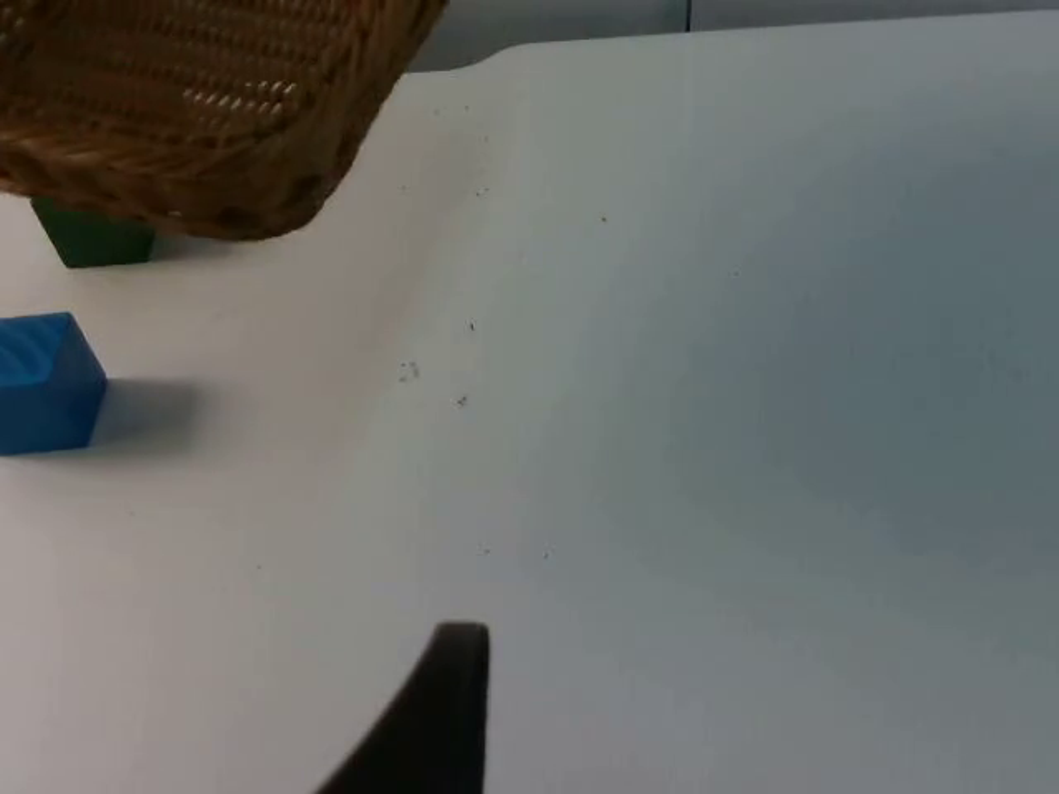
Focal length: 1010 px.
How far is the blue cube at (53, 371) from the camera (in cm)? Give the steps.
True size ≈ 7.0 cm
Opposite edges: (53, 313), (53, 450)
Size in pixels = 450 - 313 = 137 px
Distance = focal length × true size / size in pixels = 1010 × 7.0 / 137 = 51.6 cm
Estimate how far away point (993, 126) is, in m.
0.646
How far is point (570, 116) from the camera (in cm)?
68.8
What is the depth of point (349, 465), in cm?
50.2
